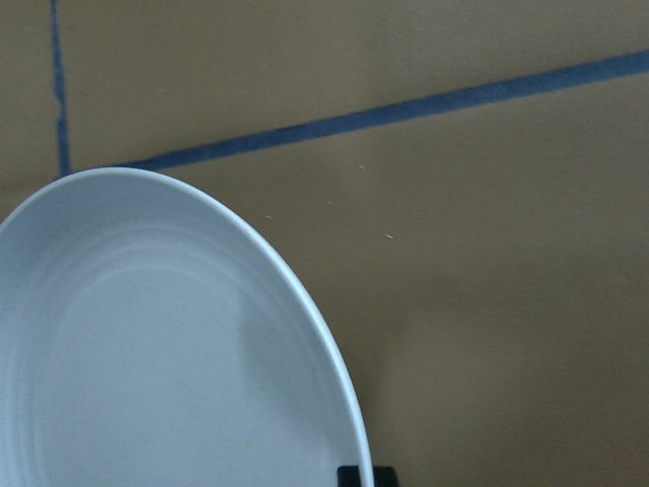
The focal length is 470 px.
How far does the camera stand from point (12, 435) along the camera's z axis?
0.222 meters

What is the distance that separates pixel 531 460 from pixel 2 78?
0.411 m

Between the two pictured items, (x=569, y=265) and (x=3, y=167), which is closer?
(x=569, y=265)

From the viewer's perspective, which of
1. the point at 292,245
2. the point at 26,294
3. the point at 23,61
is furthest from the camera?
the point at 23,61

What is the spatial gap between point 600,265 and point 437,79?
0.120 metres

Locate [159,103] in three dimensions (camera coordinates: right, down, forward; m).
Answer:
(-0.104, -0.086, 0.294)

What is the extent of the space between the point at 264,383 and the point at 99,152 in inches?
8.38

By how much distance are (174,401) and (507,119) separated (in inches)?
7.88

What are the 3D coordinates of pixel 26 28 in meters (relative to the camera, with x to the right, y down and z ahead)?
(-0.211, -0.151, 0.329)

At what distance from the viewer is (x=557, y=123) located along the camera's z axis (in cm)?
22.4

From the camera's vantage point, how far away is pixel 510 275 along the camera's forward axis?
0.227 meters

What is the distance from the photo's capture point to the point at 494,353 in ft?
0.743

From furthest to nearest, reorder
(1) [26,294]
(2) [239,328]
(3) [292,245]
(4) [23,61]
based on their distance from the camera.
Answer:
(4) [23,61], (3) [292,245], (1) [26,294], (2) [239,328]

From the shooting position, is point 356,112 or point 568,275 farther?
point 356,112

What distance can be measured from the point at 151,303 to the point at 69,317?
0.046m

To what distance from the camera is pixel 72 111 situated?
315 mm

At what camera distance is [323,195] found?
0.258 metres

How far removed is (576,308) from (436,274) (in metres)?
0.065

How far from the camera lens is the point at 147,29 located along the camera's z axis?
0.979 ft

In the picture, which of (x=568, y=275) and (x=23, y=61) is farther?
(x=23, y=61)

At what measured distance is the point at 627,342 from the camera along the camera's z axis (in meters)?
0.212

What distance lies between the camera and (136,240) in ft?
0.631

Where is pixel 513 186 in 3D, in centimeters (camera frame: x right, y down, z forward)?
(9.2, -2.7, 22.9)
